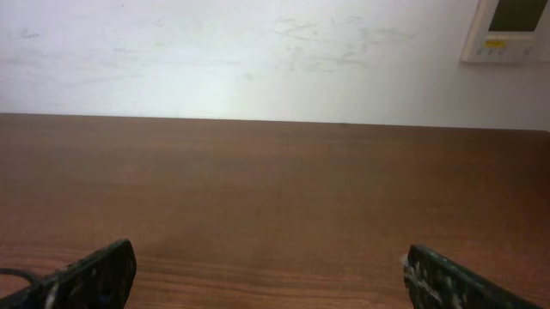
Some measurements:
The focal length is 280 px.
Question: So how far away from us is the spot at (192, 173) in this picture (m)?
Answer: Depth: 0.444 meters.

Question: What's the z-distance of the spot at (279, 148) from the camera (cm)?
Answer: Maybe 51.9 centimeters.

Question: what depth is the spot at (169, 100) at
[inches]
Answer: 24.5 inches from the camera.

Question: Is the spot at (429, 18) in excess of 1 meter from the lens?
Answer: No.

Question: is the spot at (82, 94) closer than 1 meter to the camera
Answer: Yes.

